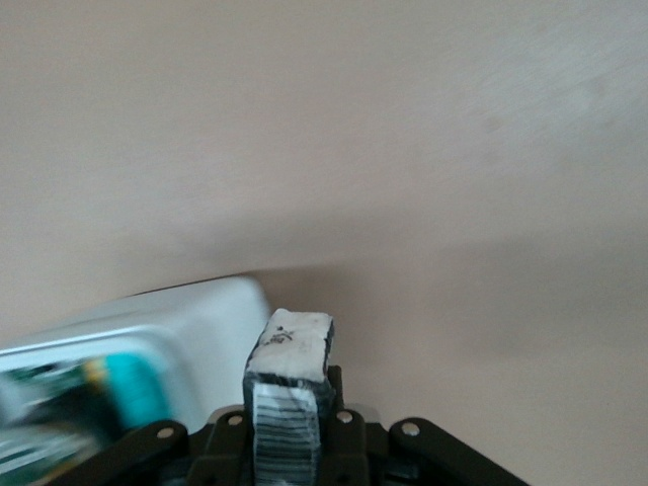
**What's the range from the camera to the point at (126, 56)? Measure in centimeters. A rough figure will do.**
Roughly 28 cm.

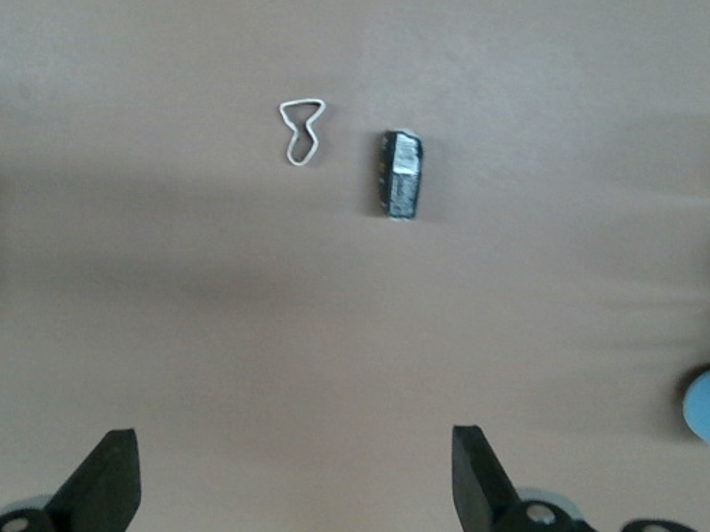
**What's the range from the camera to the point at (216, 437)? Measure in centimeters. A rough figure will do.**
Roughly 56 cm.

